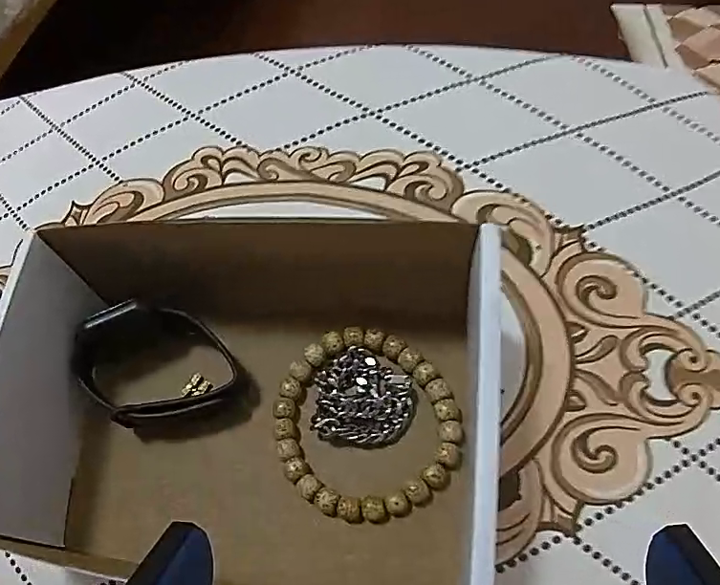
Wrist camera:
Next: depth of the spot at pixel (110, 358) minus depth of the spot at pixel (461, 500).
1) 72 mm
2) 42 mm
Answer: 2
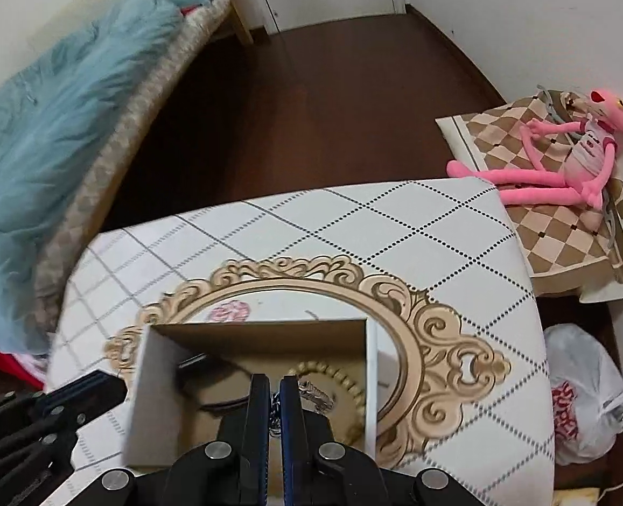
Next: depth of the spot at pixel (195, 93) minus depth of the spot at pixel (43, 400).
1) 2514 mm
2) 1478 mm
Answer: 2
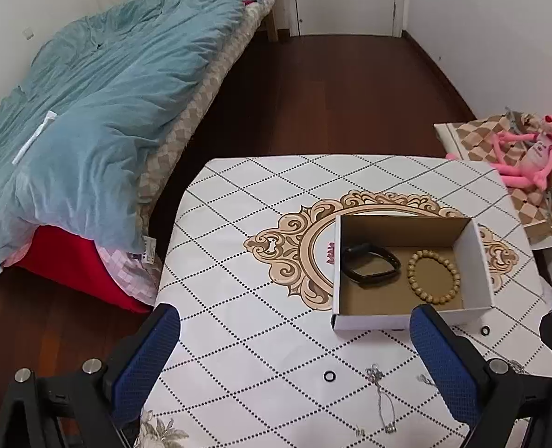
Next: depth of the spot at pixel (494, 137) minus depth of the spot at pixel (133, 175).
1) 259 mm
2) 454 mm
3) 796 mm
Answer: 1
